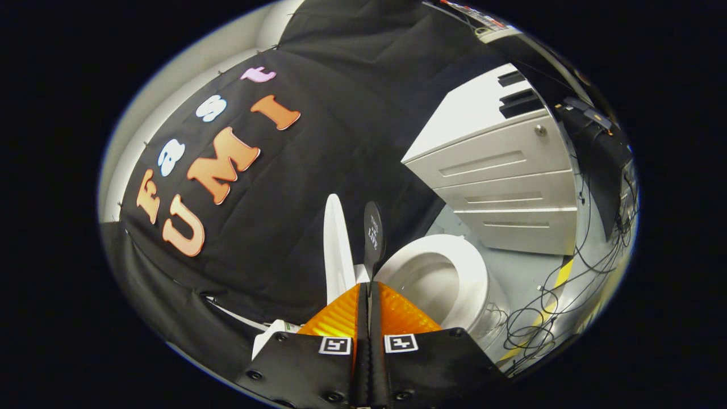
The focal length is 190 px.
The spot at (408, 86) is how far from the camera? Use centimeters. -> 100.3 centimeters
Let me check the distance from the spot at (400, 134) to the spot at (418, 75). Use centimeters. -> 60.3 centimeters
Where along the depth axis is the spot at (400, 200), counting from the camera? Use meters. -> 1.189 meters
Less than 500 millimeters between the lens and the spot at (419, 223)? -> no
